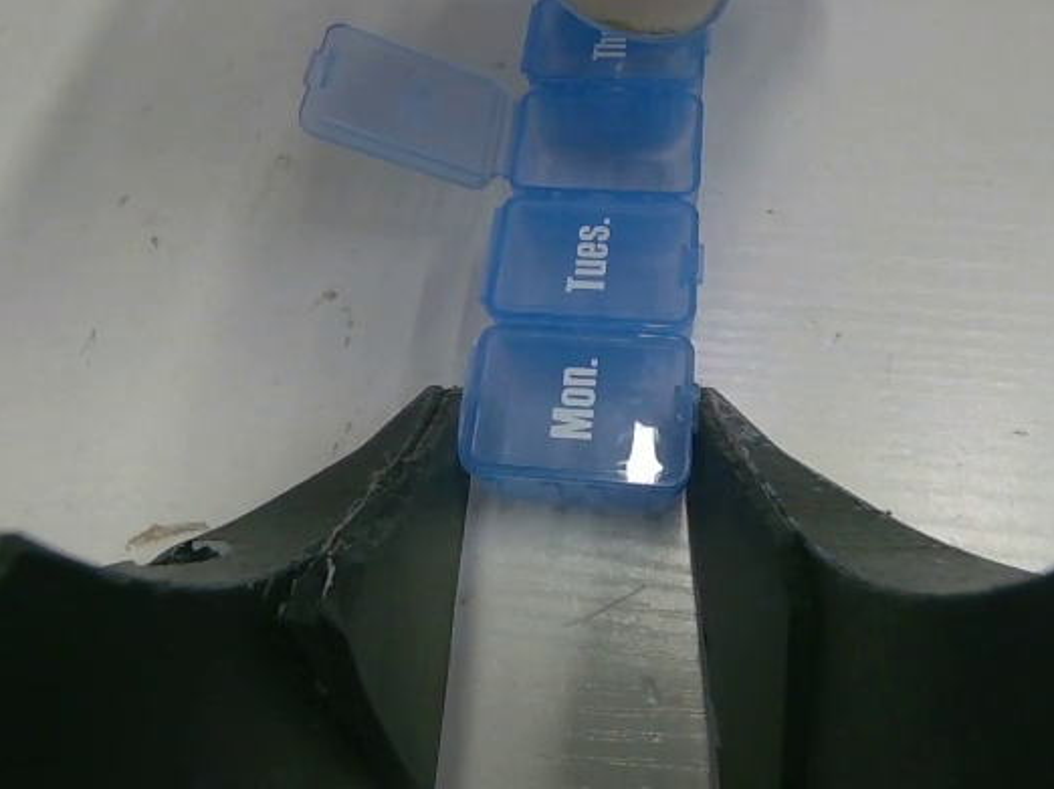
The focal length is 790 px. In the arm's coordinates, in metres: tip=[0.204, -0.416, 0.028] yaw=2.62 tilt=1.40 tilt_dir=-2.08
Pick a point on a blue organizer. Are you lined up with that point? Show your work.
Blue organizer: at (580, 404)
Going straight down, the gripper lands at: (578, 408)
Error right in the picture ≈ 0.002 m
Error up in the picture ≈ -0.007 m
Picture right, in the arm's axes = (cos(yaw), sin(yaw)) = (cos(2.62), sin(2.62)) = (-0.867, 0.498)
Picture up, in the arm's axes = (-sin(yaw), cos(yaw)) = (-0.498, -0.867)
Move = error right × picture right + error up × picture up = 0.002 × (-0.867, 0.498) + (-0.007) × (-0.498, -0.867) = (0.002, 0.007) m
Goal = tip + move = (0.204, -0.416) + (0.002, 0.007) = (0.206, -0.409) m
Distance to move = √(0.002² + 0.007²) = 0.007 m
Lined up (within 0.02 m)? 0.007 < 0.02, so yes
